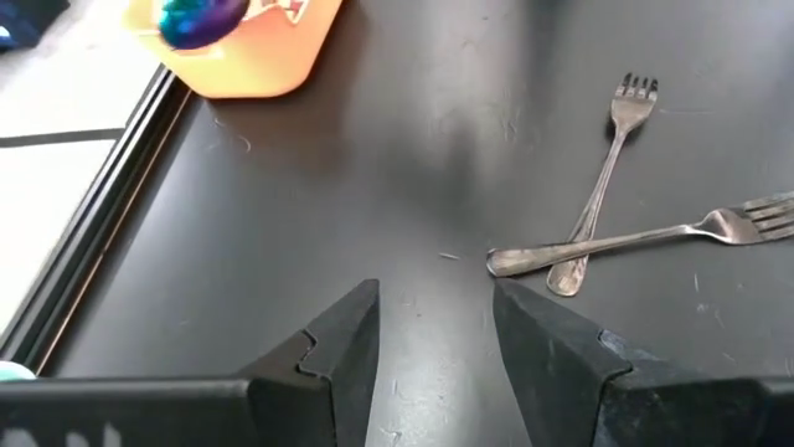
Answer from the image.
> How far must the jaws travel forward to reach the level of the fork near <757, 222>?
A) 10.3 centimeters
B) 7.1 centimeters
A)
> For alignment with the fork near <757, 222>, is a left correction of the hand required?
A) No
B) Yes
A)
